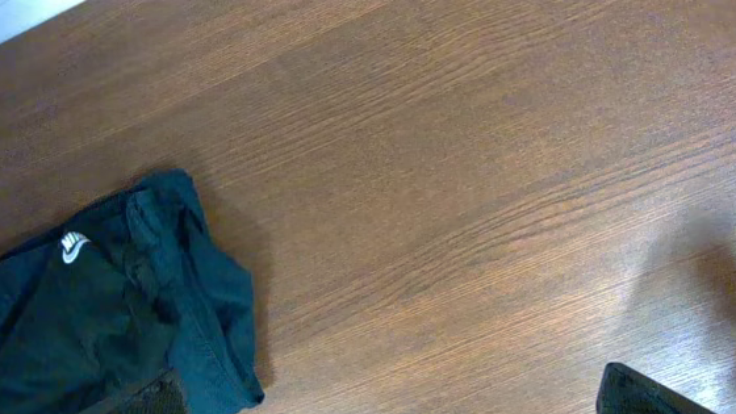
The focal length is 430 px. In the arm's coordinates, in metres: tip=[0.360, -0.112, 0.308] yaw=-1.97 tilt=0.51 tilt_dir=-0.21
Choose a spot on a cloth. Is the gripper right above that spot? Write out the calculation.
Cloth: pixel (150, 296)
Spot straight below the gripper: (429, 287)
Gap right in the picture ≈ -0.250 m
Gap up in the picture ≈ -0.008 m
Picture right, in the arm's axes = (cos(yaw), sin(yaw)) = (cos(-1.97), sin(-1.97)) = (-0.389, -0.921)
Picture up, in the arm's axes = (-sin(yaw), cos(yaw)) = (0.921, -0.389)
Move = gap right × picture right + gap up × picture up = -0.250 × (-0.389, -0.921) + (-0.008) × (0.921, -0.389) = (0.090, 0.233) m
Target = tip + move = (0.360, -0.112) + (0.090, 0.233) = (0.450, 0.121) m
Length of the move = √(0.090² + 0.233²) = 0.250 m
Lined up (within 0.02 m)? 0.250 ≥ 0.02, so no
